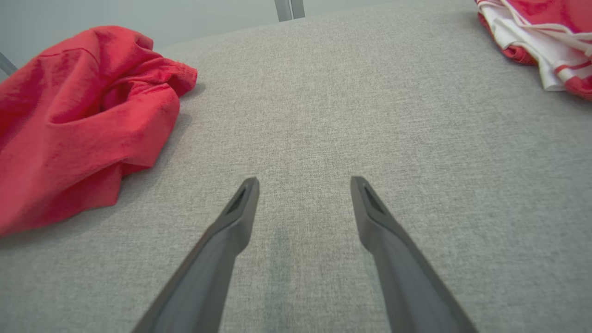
Query: Distance between the spot at pixel (511, 277) and the spot at pixel (154, 62) please
Give it in inches. Use a full sentence.
Result: The actual distance between the spot at pixel (511, 277) and the spot at pixel (154, 62) is close to 11.5 inches.
Query: How far away from the viewer does the spot at pixel (371, 47) sit (inches)? Use a full sentence.
Result: The image puts the spot at pixel (371, 47) at a depth of 9.2 inches.
Query: The spot at pixel (236, 224): more than 2 inches from the lens or not? Write 1 for yes and 0 for no.
Result: 1
